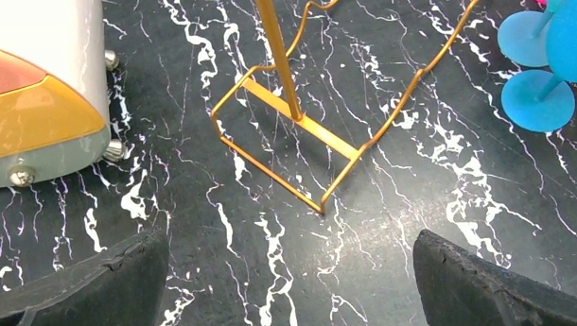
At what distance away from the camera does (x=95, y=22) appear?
0.419 m

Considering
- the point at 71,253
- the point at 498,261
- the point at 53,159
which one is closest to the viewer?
the point at 498,261

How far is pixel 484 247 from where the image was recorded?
0.393 metres

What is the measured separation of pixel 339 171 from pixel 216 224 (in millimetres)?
144

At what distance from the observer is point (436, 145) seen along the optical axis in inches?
17.20

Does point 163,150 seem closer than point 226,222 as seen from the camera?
No

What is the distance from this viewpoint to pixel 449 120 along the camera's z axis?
44.5 centimetres

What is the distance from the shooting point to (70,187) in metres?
0.476

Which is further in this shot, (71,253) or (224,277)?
(71,253)

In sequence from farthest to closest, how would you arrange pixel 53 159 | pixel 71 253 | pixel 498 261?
1. pixel 71 253
2. pixel 53 159
3. pixel 498 261

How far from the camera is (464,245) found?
39.6cm

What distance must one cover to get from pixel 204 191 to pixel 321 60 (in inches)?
8.06

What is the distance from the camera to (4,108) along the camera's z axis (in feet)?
1.074

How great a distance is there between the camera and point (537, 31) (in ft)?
1.513

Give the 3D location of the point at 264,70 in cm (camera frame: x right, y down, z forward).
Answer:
(-2.7, -10.4, 46.9)

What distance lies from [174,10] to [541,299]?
55.7 cm

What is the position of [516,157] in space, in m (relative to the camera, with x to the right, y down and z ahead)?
(0.238, -0.006, 0.420)

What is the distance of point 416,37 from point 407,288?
0.950 feet

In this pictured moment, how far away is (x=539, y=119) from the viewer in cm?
42.9

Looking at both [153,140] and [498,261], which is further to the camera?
[153,140]

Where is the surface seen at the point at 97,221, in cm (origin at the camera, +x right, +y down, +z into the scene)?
(-21.3, 6.6, 45.6)

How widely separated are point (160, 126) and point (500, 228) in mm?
389

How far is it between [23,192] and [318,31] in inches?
15.73
